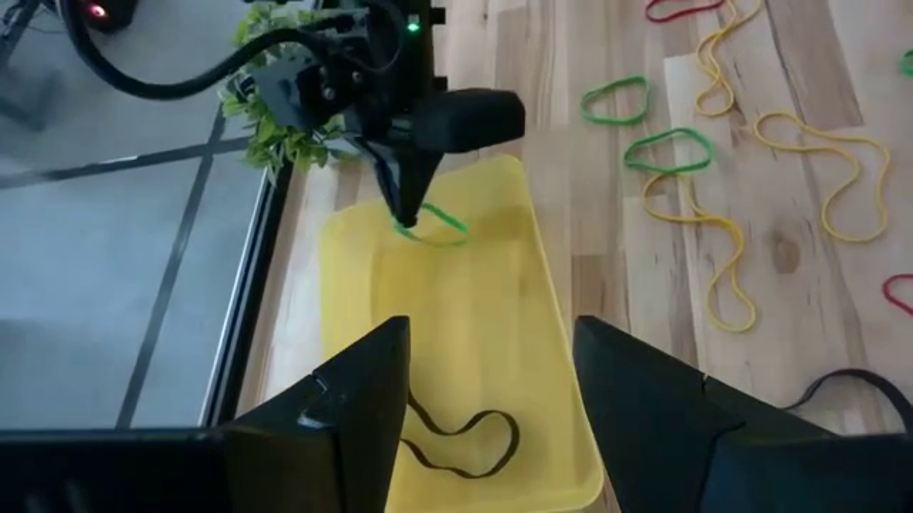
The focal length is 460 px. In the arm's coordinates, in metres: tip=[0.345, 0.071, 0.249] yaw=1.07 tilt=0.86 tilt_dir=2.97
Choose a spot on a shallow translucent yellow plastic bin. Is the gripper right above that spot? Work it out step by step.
Shallow translucent yellow plastic bin: at (474, 292)
Going straight down, the gripper lands at: (606, 434)
Offset right in the picture ≈ -0.096 m
Offset up in the picture ≈ 0.121 m
Picture right, in the arm's axes = (cos(yaw), sin(yaw)) = (cos(1.07), sin(1.07)) = (0.480, 0.877)
Picture up, in the arm's axes = (-sin(yaw), cos(yaw)) = (-0.877, 0.480)
Move = offset right × picture right + offset up × picture up = -0.096 × (0.480, 0.877) + 0.121 × (-0.877, 0.480) = (-0.152, -0.026) m
Goal = tip + move = (0.345, 0.071) + (-0.152, -0.026) = (0.193, 0.045) m
Length of the move = √((-0.152)² + (-0.026)²) = 0.154 m
Lined up (within 0.02 m)? 0.154 ≥ 0.02, so no
